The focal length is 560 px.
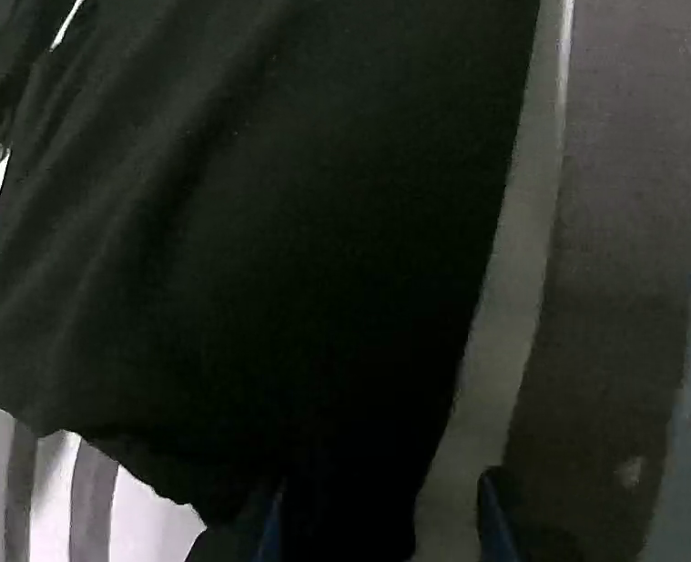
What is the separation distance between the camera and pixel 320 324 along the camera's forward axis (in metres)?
0.130

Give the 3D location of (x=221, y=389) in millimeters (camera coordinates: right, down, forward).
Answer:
(-30, 26, 132)

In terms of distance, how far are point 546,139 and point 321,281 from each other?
0.067 meters

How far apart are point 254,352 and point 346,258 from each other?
0.031 m

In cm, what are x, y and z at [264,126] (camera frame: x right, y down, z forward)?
(-2.2, -4.2, 14.7)

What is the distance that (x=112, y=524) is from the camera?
0.199 m

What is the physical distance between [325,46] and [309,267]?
6.5cm

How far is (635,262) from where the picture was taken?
115mm

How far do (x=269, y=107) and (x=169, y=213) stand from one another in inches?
1.56

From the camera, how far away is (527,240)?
5.09 inches

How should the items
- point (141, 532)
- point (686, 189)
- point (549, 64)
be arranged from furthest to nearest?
point (141, 532) → point (549, 64) → point (686, 189)

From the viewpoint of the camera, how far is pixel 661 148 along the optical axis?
118 mm

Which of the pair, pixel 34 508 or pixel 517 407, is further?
pixel 34 508

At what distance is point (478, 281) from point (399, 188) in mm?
29

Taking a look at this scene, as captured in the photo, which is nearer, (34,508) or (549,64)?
(549,64)

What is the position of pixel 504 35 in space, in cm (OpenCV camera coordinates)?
(4.2, -6.8, 13.9)

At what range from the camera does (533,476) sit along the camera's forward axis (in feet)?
0.373

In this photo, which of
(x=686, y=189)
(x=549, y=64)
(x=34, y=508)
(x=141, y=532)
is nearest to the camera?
(x=686, y=189)

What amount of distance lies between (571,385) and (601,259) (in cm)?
3.0

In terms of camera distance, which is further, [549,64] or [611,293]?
[549,64]

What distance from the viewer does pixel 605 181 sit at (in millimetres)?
124

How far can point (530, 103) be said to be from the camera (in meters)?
0.138

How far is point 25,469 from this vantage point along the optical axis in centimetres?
26.3
